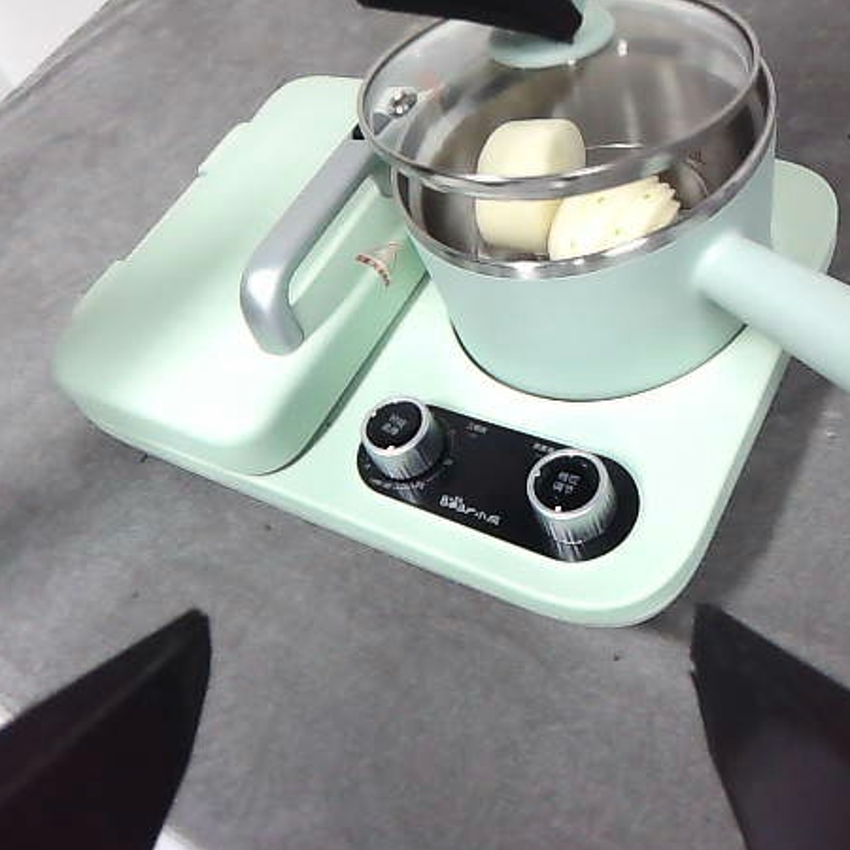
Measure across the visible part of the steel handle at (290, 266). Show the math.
Real size ≈ 11.0 cm
Opposite edges: (256, 339), (352, 138)
Size in the image = √((352 - 256)² + (339 - 138)²) = 223 px
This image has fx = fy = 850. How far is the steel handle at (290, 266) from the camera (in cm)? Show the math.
Distance from the camera = focal length × real size / size in the image = 850 × 11.0 / 223 = 41.9 cm
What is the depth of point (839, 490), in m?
0.379
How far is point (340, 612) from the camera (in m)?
0.417
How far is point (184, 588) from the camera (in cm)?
45.2
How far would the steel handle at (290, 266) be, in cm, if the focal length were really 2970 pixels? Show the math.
Distance from the camera = focal length × real size / size in the image = 2970 × 11.0 / 223 = 146.5 cm
